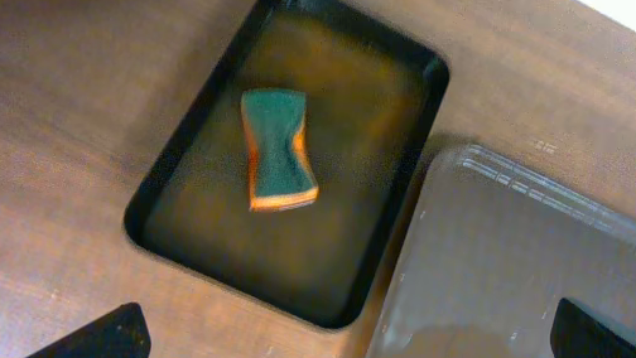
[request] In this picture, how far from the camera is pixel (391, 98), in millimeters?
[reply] Maybe 406 mm.
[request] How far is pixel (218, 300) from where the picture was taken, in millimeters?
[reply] About 335 mm.
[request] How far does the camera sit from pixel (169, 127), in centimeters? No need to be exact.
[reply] That's 36 cm.
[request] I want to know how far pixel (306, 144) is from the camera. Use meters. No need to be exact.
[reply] Close to 0.38 m.
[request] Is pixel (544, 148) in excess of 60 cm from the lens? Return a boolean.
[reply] false
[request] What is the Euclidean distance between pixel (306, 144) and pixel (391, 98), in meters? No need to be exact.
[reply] ~0.10 m
